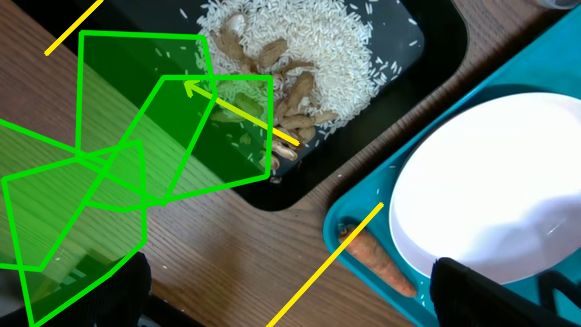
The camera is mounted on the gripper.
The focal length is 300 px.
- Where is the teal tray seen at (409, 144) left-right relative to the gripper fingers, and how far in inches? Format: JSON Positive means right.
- {"right_in": 3.7}
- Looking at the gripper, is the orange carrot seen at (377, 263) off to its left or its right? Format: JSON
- {"answer": "right"}
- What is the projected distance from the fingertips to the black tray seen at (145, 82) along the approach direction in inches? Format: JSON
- {"answer_in": 5.9}
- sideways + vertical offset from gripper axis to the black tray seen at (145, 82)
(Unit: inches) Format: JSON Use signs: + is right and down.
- {"right_in": -4.2, "down_in": -1.2}
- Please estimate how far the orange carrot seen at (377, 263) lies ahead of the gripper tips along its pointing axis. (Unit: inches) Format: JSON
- {"answer_in": 5.2}
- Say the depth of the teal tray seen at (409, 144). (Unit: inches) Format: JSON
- {"answer_in": 9.2}
